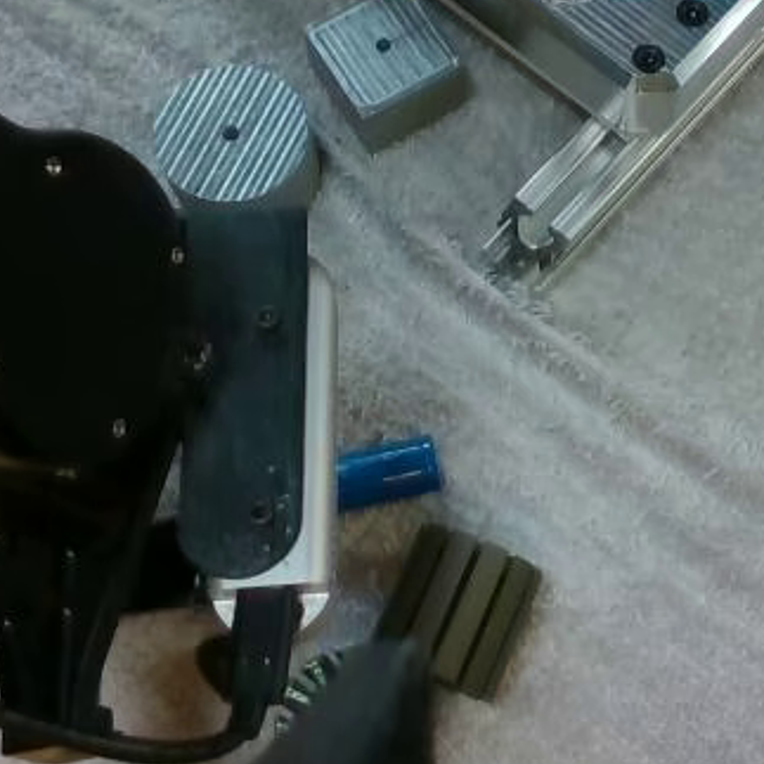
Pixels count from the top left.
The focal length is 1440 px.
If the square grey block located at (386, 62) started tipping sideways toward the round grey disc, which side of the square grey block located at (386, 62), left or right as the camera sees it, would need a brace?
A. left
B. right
A
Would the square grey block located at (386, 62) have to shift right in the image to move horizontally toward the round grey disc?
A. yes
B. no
B
